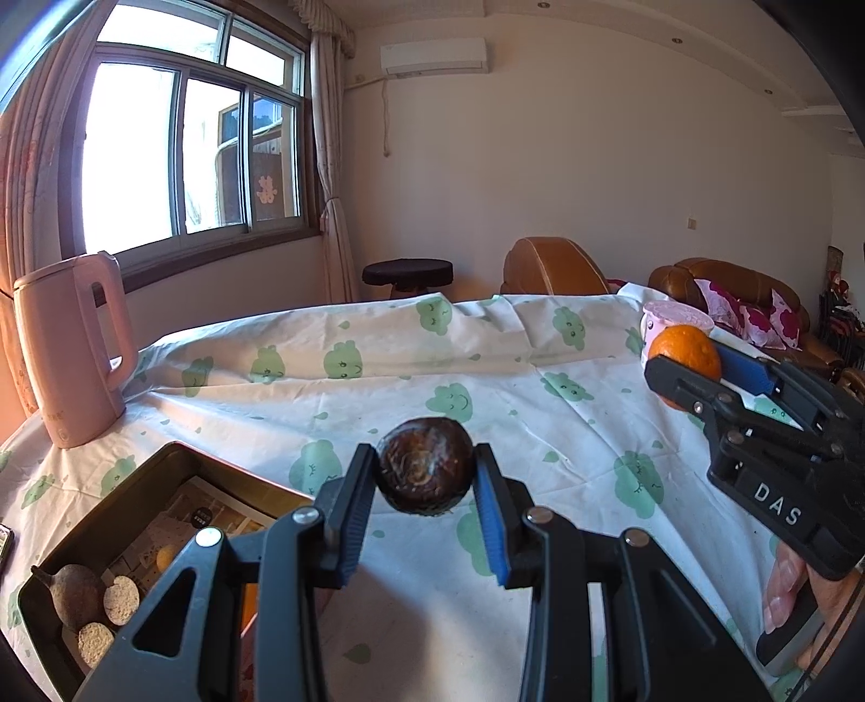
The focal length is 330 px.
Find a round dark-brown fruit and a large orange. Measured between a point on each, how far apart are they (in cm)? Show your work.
Round dark-brown fruit: pixel (427, 457), depth: about 10.8 cm
Large orange: pixel (686, 344), depth: about 12.3 cm
Gap in the image plane: about 13.2 cm
Depth gap = 12.3 - 10.8 = 1.5 cm
Distance = sqrt(gap in the image plane^2 + depth gap^2) = sqrt(13.2^2 + 1.5^2) = 13.3 cm
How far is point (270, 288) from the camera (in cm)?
166.9
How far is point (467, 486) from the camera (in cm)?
10.7
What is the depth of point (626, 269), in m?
2.15
